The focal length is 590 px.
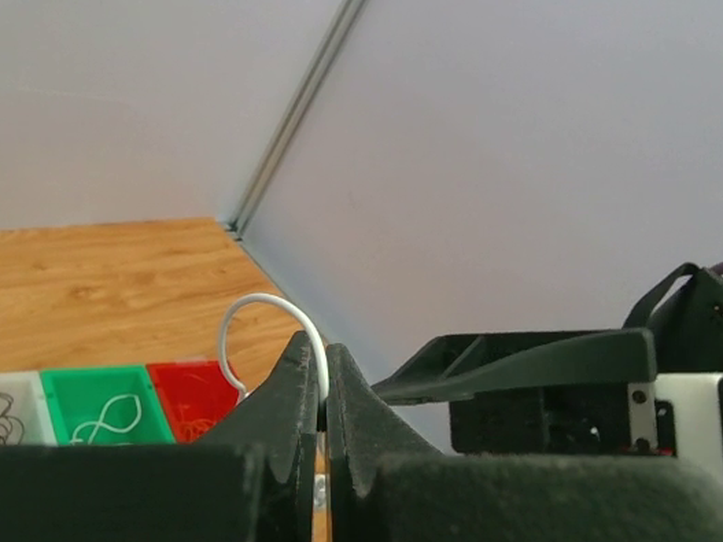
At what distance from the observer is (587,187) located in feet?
2.824

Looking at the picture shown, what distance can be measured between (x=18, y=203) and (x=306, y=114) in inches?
20.92

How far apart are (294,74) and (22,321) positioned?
2.042 feet

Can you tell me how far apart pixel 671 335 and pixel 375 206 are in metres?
0.782

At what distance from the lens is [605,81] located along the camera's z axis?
831 mm

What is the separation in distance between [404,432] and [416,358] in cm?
19.8

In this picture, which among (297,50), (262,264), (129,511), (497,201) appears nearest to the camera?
(129,511)

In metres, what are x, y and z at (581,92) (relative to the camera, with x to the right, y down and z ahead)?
(0.307, -0.251, 0.852)

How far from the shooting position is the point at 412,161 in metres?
1.015

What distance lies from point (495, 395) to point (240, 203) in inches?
39.63

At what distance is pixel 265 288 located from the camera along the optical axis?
1095 mm

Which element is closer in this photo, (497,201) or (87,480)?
(87,480)

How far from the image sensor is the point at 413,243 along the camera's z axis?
3.383 ft

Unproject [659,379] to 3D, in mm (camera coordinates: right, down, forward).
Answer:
(126, 46, 258)

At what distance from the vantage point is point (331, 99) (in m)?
1.091

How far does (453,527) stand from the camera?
3.2 cm

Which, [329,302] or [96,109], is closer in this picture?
[96,109]

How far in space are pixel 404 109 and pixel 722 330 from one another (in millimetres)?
785

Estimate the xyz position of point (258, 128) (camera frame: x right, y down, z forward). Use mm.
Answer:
(-194, -268, 1104)

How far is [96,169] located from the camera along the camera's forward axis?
90.0 centimetres

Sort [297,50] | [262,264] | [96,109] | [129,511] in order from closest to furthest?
[129,511] → [96,109] → [297,50] → [262,264]

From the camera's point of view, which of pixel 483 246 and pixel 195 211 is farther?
pixel 195 211

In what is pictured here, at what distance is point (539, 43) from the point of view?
87.5 centimetres
